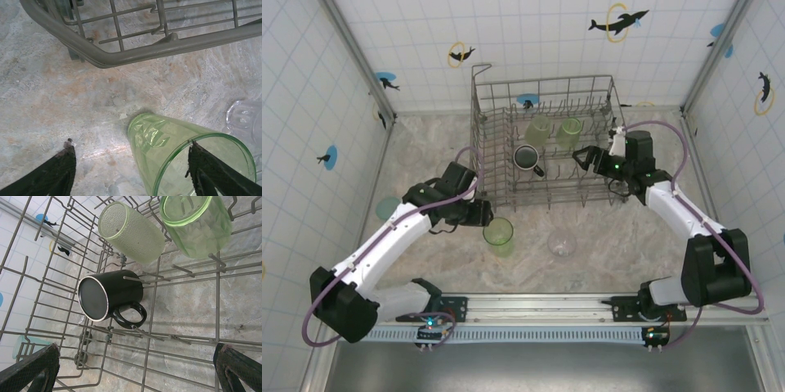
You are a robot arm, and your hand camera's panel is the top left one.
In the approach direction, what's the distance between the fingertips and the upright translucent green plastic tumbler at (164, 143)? 2.4cm
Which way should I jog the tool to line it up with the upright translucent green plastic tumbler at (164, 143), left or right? right
